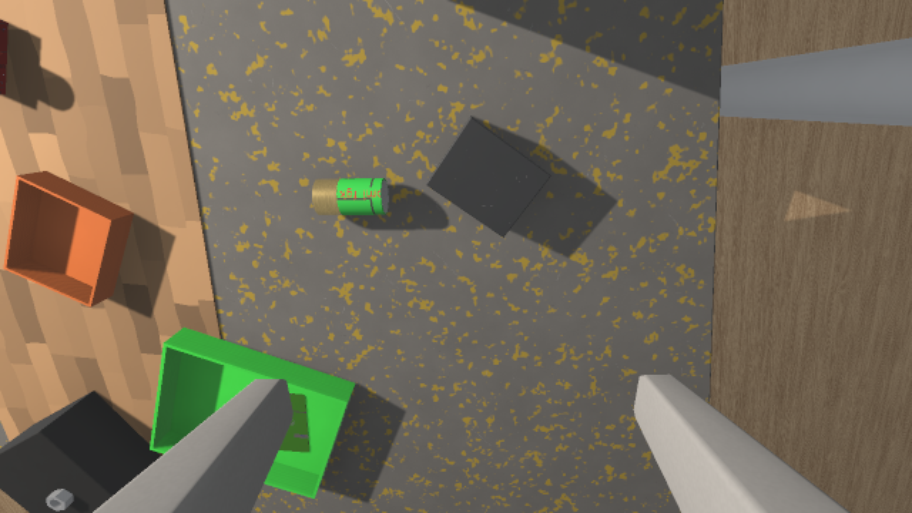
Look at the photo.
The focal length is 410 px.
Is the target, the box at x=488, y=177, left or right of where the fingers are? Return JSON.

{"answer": "right"}

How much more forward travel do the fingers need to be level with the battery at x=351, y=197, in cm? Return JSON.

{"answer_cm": 26.9}

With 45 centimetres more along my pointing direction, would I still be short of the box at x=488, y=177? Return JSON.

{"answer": false}

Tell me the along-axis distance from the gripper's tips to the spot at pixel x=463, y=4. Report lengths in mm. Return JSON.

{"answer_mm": 300}

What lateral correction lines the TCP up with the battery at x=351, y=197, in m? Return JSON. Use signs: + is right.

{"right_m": -0.094}

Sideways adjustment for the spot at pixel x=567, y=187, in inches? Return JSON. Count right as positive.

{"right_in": 3.9}

